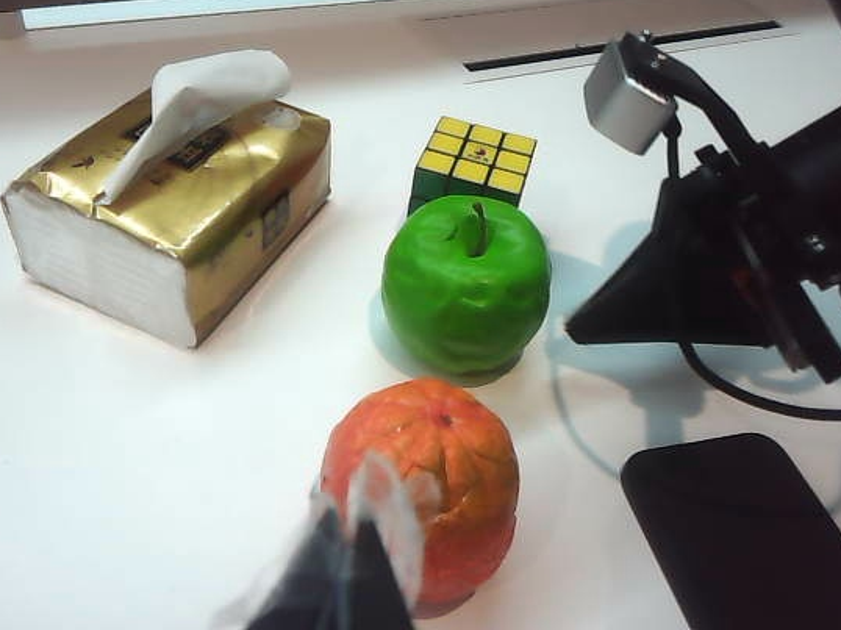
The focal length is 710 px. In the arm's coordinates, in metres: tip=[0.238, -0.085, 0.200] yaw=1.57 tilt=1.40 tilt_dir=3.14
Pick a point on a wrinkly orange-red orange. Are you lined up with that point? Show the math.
Wrinkly orange-red orange: pixel (424, 480)
Where the gripper would land if lowered straight down: below the image
Error right in the image ≈ 0.019 m
Error up in the image ≈ 0.080 m
Image right, in the arm's axes = (cos(yaw), sin(yaw)) = (cos(1.57), sin(1.57)) = (0.001, 1.000)
Image up, in the arm's axes = (-sin(yaw), cos(yaw)) = (-1.000, 0.001)
Move = error right × image right + error up × image up = 0.019 × (0.001, 1.000) + 0.080 × (-1.000, 0.001) = (-0.080, 0.019) m
Target = tip + move = (0.238, -0.085) + (-0.080, 0.019) = (0.158, -0.066) m
Distance to move = √((-0.080)² + 0.019²) = 0.082 m
Lined up (within 0.02 m)? 0.082 ≥ 0.02, so no
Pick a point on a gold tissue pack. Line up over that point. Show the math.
Gold tissue pack: pixel (174, 214)
Where the gripper would land if lowered straight down: below the image
Error right in the image ≈ -0.093 m
Error up in the image ≈ 0.204 m
Image right, in the arm's axes = (cos(yaw), sin(yaw)) = (cos(1.57), sin(1.57)) = (0.001, 1.000)
Image up, in the arm's axes = (-sin(yaw), cos(yaw)) = (-1.000, 0.001)
Move = error right × image right + error up × image up = -0.093 × (0.001, 1.000) + 0.204 × (-1.000, 0.001) = (-0.204, -0.093) m
Target = tip + move = (0.238, -0.085) + (-0.204, -0.093) = (0.034, -0.178) m
Distance to move = √((-0.204)² + (-0.093)²) = 0.224 m
Lined up already (within 0.02 m)? 0.224 ≥ 0.02, so no
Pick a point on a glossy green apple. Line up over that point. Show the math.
Glossy green apple: pixel (468, 283)
Where the gripper would land if lowered straight down: below the image
Error right in the image ≈ 0.037 m
Error up in the image ≈ 0.174 m
Image right, in the arm's axes = (cos(yaw), sin(yaw)) = (cos(1.57), sin(1.57)) = (0.001, 1.000)
Image up, in the arm's axes = (-sin(yaw), cos(yaw)) = (-1.000, 0.001)
Move = error right × image right + error up × image up = 0.037 × (0.001, 1.000) + 0.174 × (-1.000, 0.001) = (-0.174, 0.037) m
Target = tip + move = (0.238, -0.085) + (-0.174, 0.037) = (0.064, -0.048) m
Distance to move = √((-0.174)² + 0.037²) = 0.178 m
Lined up already (within 0.02 m)? 0.178 ≥ 0.02, so no
